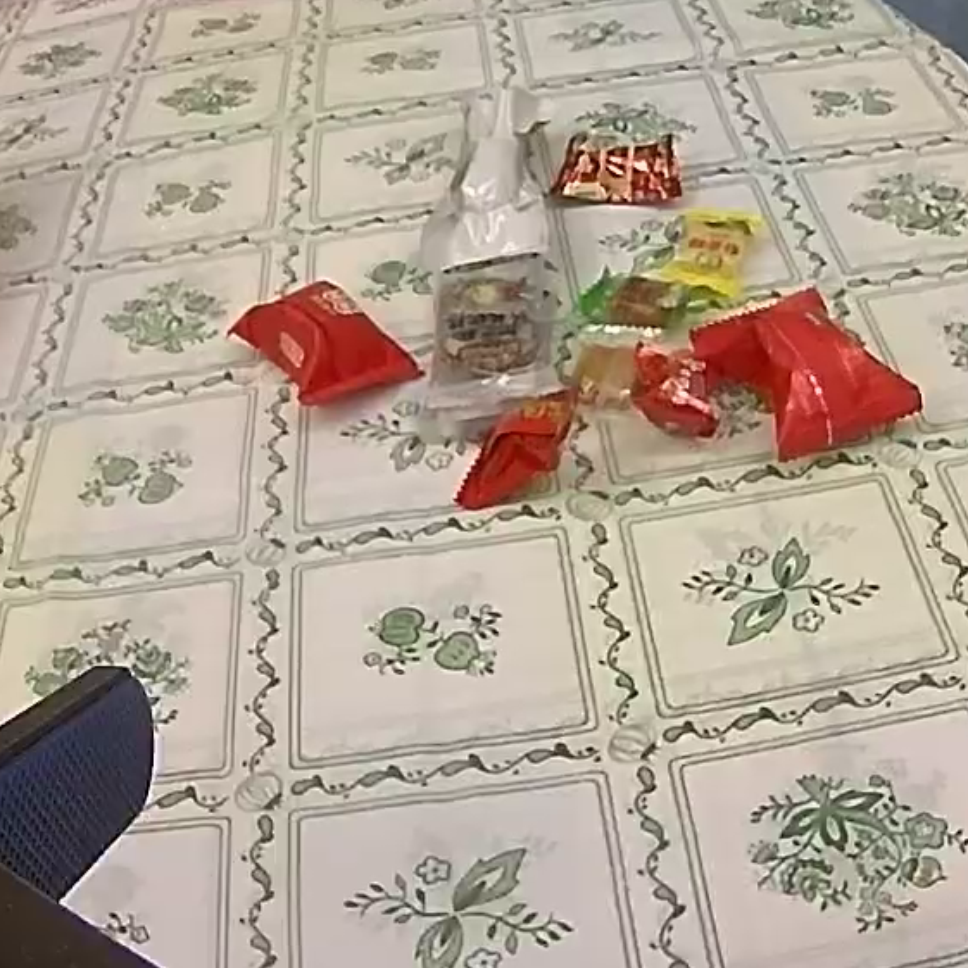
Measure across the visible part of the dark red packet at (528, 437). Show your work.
True size ≈ 4.0 cm
Edge pixels: (491, 506), (553, 393)
Size in the image = √((553 − 491)² + (506 − 393)²) = 129 px
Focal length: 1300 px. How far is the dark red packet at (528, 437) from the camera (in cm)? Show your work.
Depth = focal length × true size ÷ size in the image = 1300 × 4.0 ÷ 129 = 40.3 cm
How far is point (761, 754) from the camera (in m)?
0.326
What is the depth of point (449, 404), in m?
0.417
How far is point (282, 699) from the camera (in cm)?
35.2
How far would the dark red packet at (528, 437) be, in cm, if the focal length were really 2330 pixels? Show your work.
Depth = focal length × true size ÷ size in the image = 2330 × 4.0 ÷ 129 = 72.2 cm
